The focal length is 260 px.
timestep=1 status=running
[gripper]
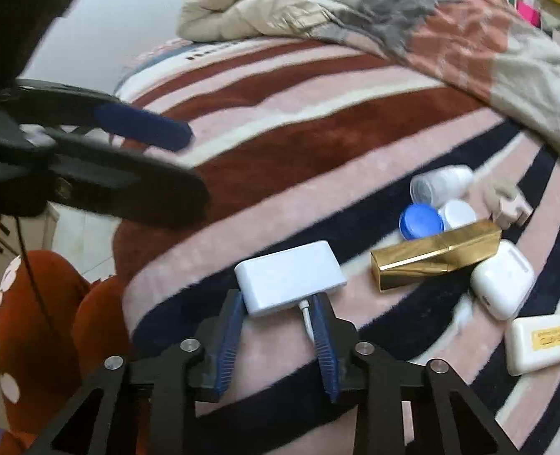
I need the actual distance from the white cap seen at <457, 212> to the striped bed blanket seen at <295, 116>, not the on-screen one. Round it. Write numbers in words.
seventeen centimetres
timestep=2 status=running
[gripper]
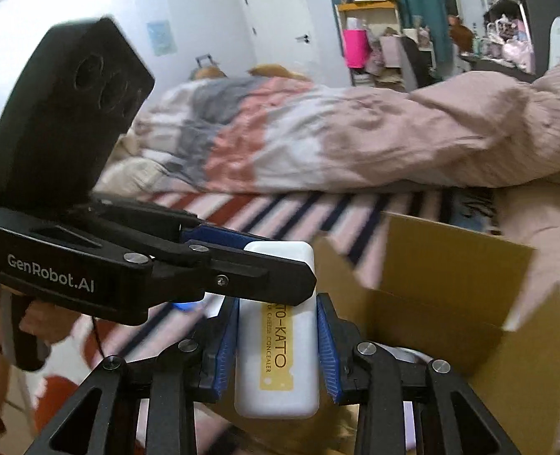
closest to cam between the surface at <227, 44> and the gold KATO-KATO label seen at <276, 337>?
the gold KATO-KATO label seen at <276, 337>
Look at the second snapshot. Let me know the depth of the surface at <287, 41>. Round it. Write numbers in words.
two hundred fifty-five centimetres
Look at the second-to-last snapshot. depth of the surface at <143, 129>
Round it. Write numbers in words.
twelve centimetres
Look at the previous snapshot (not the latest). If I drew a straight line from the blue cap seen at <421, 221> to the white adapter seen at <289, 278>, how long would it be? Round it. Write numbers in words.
nine centimetres
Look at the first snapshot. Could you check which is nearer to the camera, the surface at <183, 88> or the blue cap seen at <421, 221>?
the blue cap seen at <421, 221>
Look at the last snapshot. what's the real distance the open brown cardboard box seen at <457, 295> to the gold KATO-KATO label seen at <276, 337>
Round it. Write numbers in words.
sixteen centimetres
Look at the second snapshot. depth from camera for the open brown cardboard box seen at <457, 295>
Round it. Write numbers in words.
sixteen centimetres
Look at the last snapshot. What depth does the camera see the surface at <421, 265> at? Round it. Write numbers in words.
eighteen centimetres
